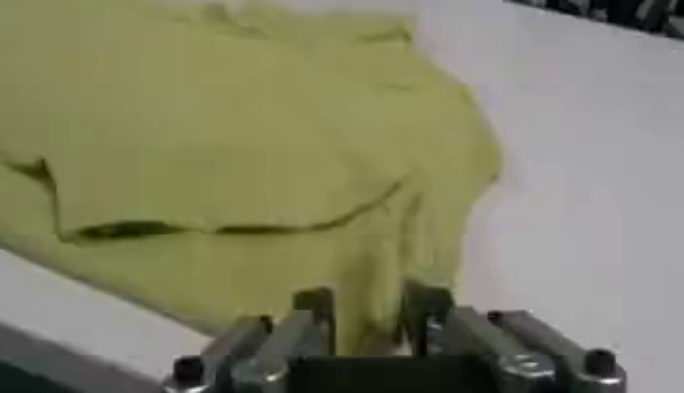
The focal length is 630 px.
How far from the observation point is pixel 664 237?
0.345 m

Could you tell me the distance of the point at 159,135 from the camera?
36.3 centimetres

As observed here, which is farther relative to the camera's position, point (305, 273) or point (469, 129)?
point (469, 129)

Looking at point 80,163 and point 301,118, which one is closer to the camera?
point 80,163

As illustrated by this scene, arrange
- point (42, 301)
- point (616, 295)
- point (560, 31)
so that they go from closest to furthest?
1. point (42, 301)
2. point (616, 295)
3. point (560, 31)

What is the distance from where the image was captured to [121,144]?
0.347 metres

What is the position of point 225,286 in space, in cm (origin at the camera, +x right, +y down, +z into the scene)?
(-5.1, 3.9, 27.7)

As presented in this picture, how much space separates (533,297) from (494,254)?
32 mm

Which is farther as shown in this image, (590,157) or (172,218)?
(590,157)

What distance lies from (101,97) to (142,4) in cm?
16.0

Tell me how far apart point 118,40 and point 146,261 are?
0.236 m

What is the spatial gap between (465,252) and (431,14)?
1.217 ft

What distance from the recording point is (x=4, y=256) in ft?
0.905

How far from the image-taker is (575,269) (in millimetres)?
311

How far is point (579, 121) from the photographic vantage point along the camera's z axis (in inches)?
17.94

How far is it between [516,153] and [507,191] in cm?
4.9

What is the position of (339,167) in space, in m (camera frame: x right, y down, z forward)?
(-0.001, -0.017, 0.355)

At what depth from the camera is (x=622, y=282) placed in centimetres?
30.8

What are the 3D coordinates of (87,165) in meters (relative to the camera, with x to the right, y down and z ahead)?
(-0.132, -0.016, 0.327)

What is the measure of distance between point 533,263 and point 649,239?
82mm

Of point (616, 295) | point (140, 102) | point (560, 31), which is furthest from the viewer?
point (560, 31)

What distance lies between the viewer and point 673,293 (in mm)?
306

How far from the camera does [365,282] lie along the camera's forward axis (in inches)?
11.23
